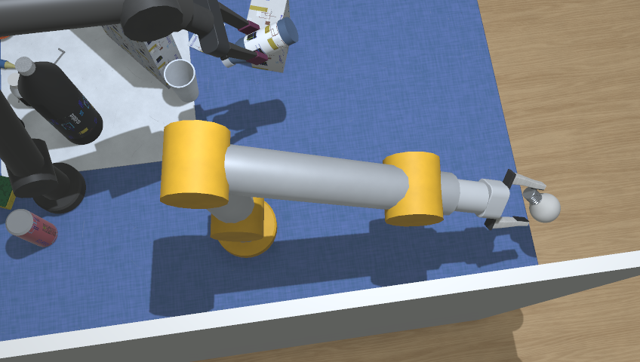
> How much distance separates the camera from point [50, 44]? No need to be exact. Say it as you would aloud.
One hundred fifty-one centimetres.
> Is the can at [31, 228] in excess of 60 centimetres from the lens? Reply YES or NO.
YES.
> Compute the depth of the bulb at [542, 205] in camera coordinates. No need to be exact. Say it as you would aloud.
One hundred twenty centimetres.
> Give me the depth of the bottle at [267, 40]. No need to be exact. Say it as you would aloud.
One hundred twelve centimetres.
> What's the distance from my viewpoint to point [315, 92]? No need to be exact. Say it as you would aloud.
One hundred forty-nine centimetres.
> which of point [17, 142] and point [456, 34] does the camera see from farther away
Point [456, 34].
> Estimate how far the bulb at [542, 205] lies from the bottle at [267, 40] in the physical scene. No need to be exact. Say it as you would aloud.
Fifty-eight centimetres.
